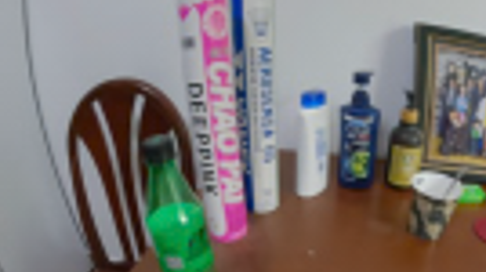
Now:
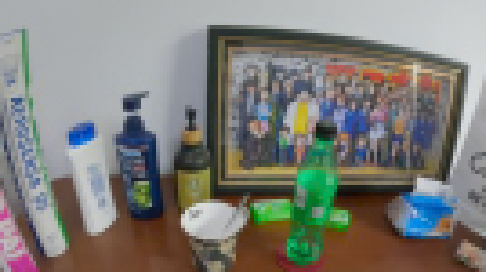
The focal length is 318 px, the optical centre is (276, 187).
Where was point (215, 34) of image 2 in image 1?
[424, 30]
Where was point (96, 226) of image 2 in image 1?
[309, 189]
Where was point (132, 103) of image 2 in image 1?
[362, 78]
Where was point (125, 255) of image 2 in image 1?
[341, 216]
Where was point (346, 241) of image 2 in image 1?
out of view
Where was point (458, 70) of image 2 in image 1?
out of view
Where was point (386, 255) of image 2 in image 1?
out of view
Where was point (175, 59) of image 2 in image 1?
[384, 50]
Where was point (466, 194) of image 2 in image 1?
out of view
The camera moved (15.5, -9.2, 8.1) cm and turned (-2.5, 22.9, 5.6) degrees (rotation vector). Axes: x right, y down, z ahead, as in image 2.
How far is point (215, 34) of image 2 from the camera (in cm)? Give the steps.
Same point in image 1: (424, 30)
Lens distortion: too large to triangulate
Estimated depth ~ 53.8 cm
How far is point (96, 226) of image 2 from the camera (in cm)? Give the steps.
Same point in image 1: (309, 189)
Lens distortion: too large to triangulate
Estimated depth ~ 53.0 cm
